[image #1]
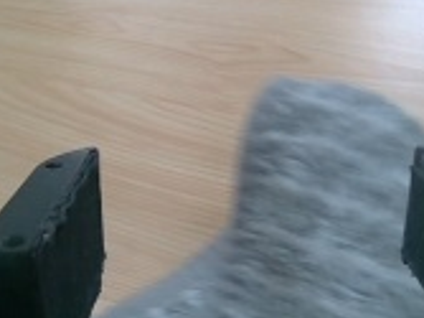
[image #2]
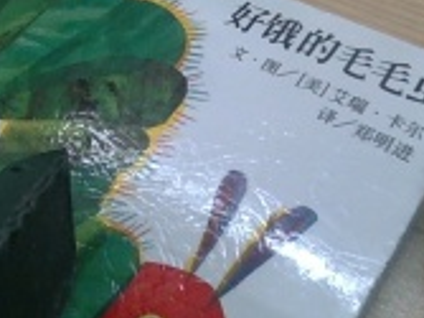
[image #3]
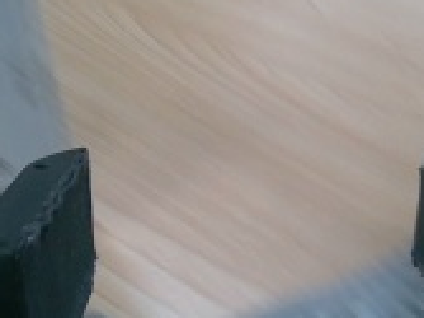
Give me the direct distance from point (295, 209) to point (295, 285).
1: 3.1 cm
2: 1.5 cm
1
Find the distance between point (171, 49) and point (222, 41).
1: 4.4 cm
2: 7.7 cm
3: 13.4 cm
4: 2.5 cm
4
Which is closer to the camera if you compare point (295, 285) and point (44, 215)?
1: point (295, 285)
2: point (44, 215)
2
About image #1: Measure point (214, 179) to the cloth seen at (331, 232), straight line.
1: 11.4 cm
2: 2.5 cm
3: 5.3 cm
3
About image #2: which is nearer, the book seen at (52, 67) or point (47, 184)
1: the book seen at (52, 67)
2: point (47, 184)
2
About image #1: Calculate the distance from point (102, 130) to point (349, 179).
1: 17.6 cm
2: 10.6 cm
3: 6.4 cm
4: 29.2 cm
2
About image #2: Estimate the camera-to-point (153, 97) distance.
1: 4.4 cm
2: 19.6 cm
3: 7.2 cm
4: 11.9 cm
4
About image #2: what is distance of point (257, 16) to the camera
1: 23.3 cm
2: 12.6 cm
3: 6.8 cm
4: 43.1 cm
2
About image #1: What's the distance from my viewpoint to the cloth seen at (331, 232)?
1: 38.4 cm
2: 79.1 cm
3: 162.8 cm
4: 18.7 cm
4
